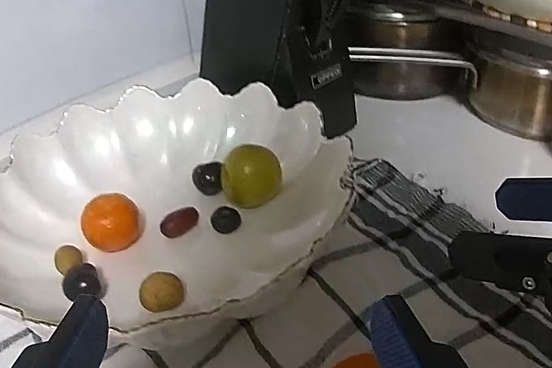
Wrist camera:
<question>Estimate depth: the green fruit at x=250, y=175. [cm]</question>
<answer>32.4</answer>
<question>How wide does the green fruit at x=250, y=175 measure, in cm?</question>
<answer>4.5</answer>
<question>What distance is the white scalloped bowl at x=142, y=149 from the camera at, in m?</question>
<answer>0.406</answer>
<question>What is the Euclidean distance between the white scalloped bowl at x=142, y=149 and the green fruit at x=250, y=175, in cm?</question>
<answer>13.1</answer>
